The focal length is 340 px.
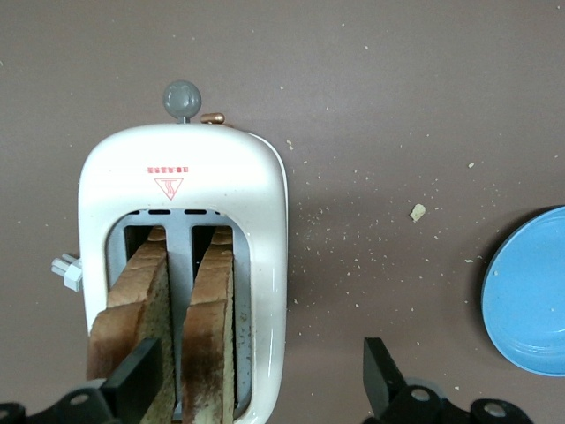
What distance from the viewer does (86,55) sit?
1.102ft

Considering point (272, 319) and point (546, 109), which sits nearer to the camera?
point (272, 319)

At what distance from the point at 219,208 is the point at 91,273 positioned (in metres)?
0.091

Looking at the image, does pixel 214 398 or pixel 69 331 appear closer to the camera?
pixel 214 398

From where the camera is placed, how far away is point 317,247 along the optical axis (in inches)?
14.82

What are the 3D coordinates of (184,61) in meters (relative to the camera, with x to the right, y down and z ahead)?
(-0.101, -0.154, 0.339)

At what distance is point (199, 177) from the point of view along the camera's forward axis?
0.200 metres

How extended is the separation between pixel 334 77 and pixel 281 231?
20.4 centimetres

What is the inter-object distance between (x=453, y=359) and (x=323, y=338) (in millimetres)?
158

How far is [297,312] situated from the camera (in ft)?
1.279

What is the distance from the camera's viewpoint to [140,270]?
189 millimetres

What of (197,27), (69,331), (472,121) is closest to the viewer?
(197,27)

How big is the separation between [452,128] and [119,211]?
0.326 meters

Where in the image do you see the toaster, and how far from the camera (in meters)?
(181, 189), 0.201 meters

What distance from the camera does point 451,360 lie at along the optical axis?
15.93 inches

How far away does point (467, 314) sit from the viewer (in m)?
0.394

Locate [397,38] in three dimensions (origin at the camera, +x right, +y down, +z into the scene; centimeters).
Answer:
(11.2, -17.7, 33.9)

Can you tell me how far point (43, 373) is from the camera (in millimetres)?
397
